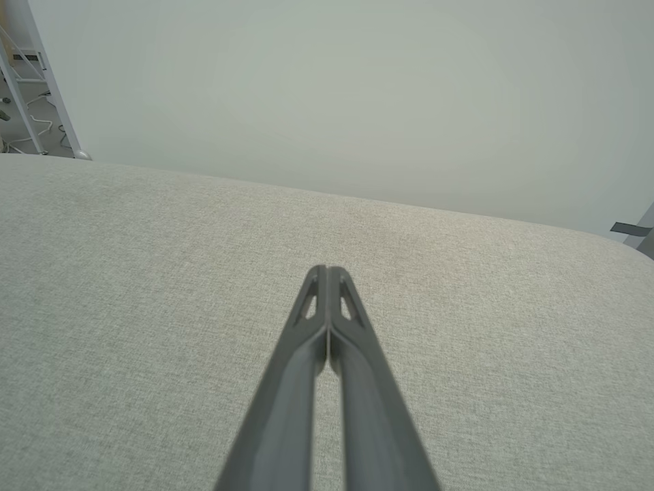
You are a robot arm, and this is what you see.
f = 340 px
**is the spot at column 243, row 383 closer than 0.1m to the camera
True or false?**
false

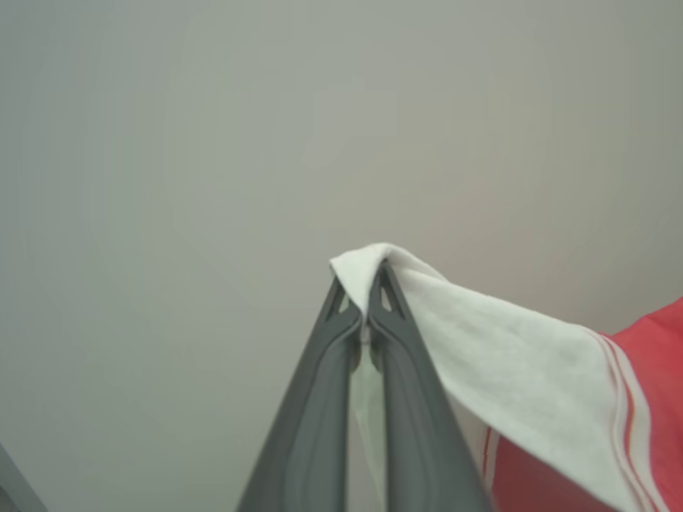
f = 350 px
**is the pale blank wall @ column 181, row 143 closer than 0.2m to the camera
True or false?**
false

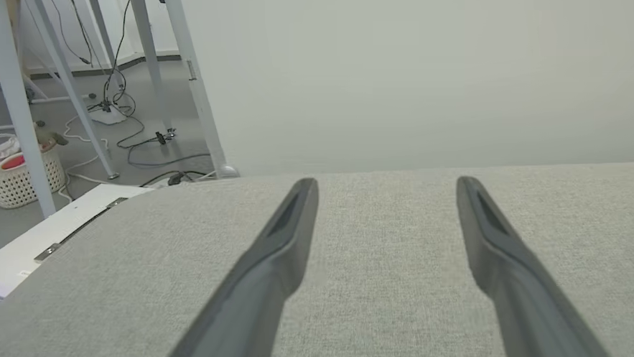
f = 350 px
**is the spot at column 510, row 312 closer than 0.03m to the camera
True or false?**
false

